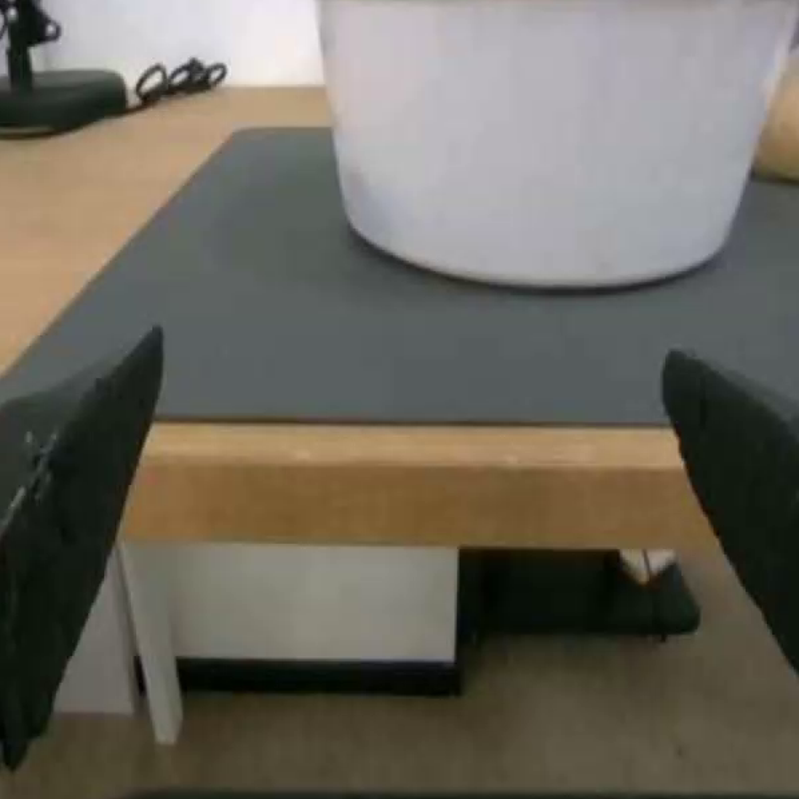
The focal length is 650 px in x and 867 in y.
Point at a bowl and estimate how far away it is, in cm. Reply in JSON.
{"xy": [556, 112], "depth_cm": 23.6}
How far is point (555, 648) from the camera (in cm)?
116.9
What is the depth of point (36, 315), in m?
0.277
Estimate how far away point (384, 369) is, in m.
0.229
